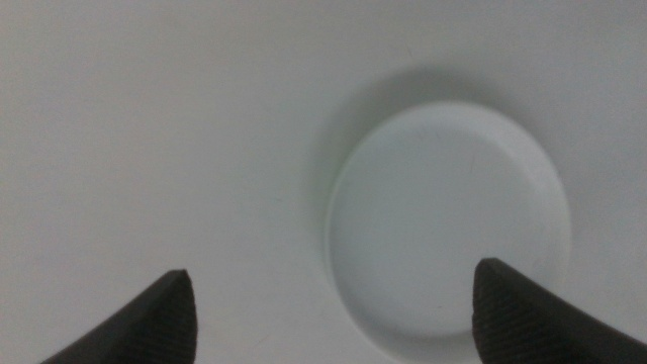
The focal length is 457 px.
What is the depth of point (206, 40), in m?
0.32
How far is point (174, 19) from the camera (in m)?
0.31
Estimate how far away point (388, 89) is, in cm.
34.1
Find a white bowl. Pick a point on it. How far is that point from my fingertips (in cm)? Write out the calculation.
Where the fingertips would meet: at (342, 293), depth ≈ 11.9 cm
White bowl: at (450, 218), depth ≈ 34.2 cm
Ahead = object depth - fingertip depth = 34.2 - 11.9 = 22.3 cm
Right of the fingertips ≈ 8.8 cm
Down from the fingertips ≈ -0.3 cm
Distance = √(ahead² + right² + down²) = √(22.3² + 8.8² + (-0.3)²) = 24.0 cm
